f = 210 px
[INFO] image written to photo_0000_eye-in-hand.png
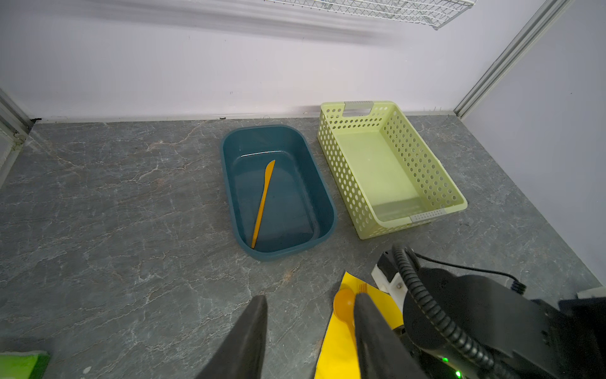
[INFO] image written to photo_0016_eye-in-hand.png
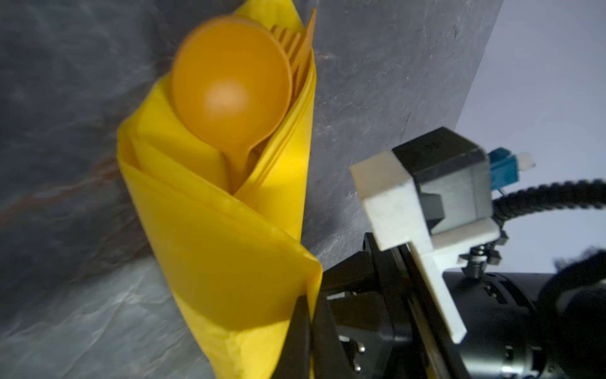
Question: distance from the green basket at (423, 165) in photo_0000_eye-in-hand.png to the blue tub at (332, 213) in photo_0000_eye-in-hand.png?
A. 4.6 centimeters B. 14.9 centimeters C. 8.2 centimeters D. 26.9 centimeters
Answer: D. 26.9 centimeters

